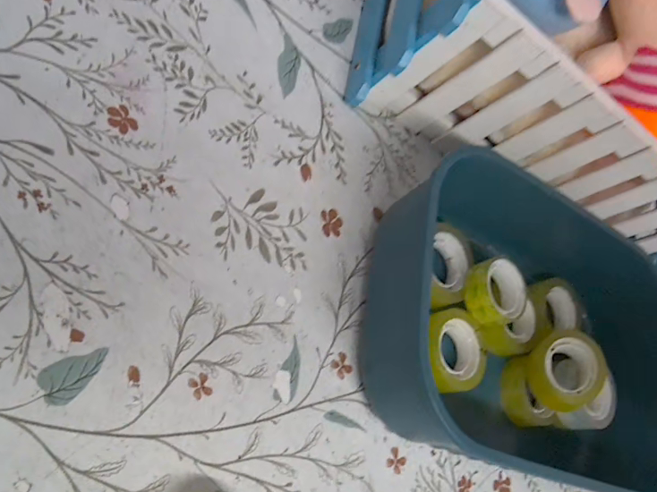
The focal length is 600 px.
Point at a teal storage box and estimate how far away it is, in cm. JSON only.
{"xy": [523, 224], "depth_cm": 41.1}
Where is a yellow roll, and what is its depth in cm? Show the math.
Position in the image: (565, 361)
Endpoints: (536, 398), (595, 342)
Apparent size = √((595 - 536)² + (398 - 342)²) = 81 px
True size ≈ 5.5 cm
Depth = focal length × true size / apparent size = 600 × 5.5 / 81 = 40.7 cm
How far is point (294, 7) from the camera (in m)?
0.37
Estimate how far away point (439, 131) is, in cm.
41.5
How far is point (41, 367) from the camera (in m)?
0.26
